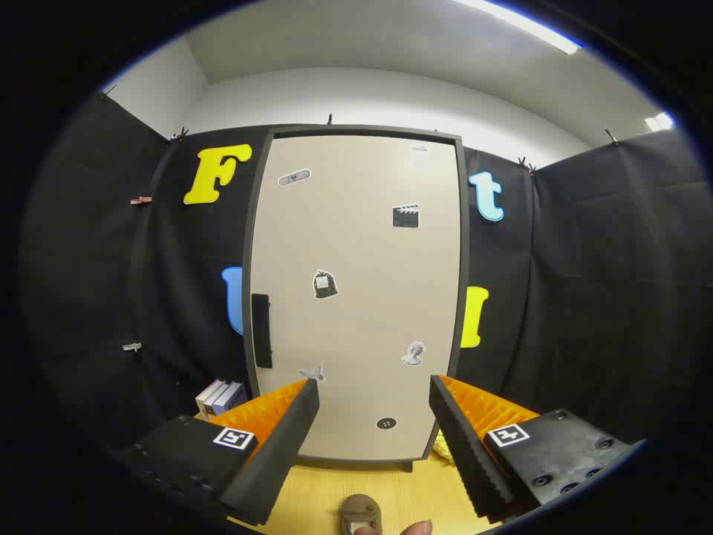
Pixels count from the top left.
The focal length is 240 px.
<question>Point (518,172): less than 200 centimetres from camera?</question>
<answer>yes</answer>
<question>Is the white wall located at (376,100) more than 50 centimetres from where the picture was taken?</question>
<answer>yes</answer>
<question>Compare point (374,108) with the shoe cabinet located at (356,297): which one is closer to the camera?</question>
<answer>the shoe cabinet located at (356,297)</answer>
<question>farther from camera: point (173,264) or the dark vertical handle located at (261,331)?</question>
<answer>point (173,264)</answer>
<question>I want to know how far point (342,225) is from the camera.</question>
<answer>approx. 37.7 centimetres</answer>
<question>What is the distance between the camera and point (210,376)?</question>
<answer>approx. 75.8 centimetres</answer>
